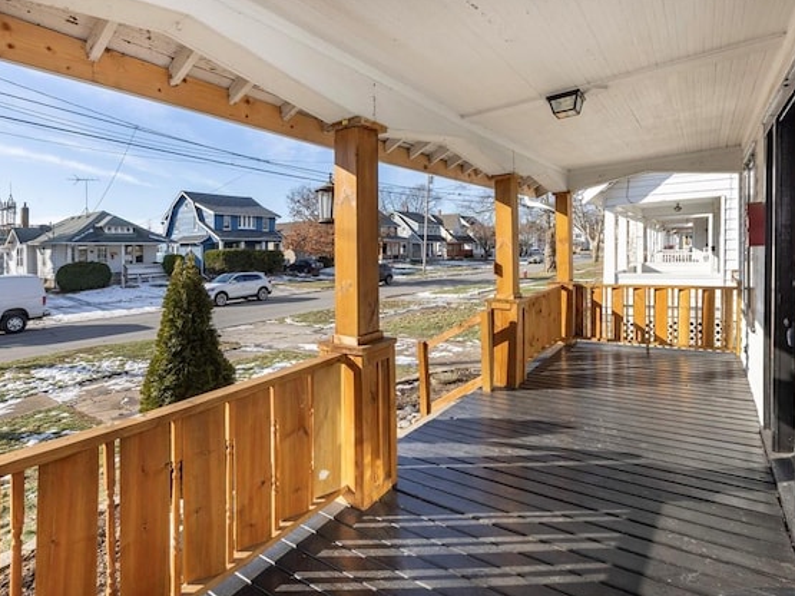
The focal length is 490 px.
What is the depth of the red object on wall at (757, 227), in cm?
341.6
